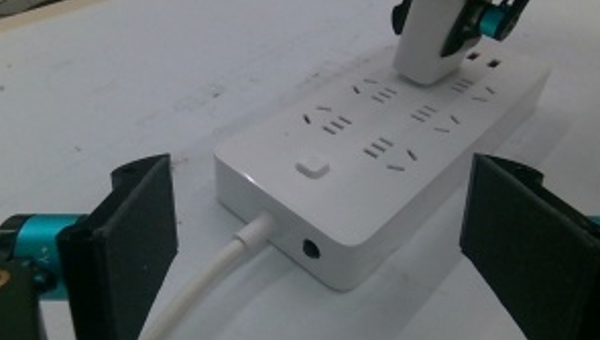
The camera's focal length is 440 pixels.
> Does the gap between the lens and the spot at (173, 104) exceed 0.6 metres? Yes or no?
No.
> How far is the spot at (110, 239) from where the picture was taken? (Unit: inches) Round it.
That's 3 inches.
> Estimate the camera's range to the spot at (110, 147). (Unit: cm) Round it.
It's roughly 25 centimetres from the lens.
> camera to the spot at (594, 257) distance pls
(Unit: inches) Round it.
Roughly 3 inches.
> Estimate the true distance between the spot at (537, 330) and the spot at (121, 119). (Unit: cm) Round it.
roughly 25 centimetres
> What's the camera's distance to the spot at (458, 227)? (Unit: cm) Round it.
I'd estimate 22 centimetres.
